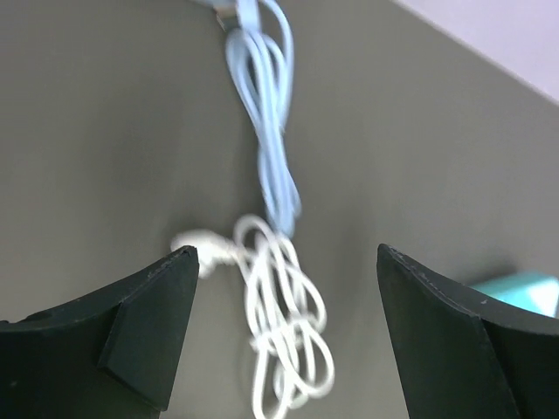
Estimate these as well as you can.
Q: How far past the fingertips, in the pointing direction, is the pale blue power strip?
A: approx. 10.1 cm
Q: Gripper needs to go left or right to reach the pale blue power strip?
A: right
